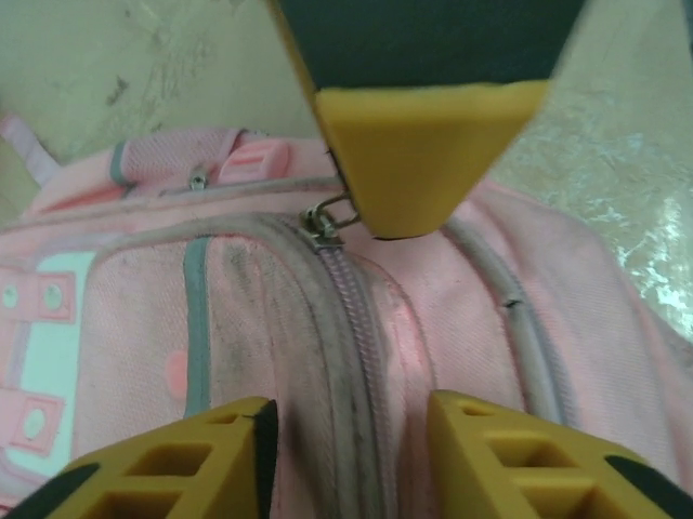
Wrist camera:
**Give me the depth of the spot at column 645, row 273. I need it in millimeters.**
Roughly 210 millimeters

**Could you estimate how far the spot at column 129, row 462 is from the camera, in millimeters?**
Roughly 65 millimeters

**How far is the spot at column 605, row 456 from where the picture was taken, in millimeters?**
Roughly 62 millimeters

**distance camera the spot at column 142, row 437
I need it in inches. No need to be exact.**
Roughly 3 inches

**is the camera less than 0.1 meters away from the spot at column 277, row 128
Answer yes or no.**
No

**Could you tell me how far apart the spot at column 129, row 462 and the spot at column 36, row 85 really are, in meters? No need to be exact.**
Roughly 0.51 meters

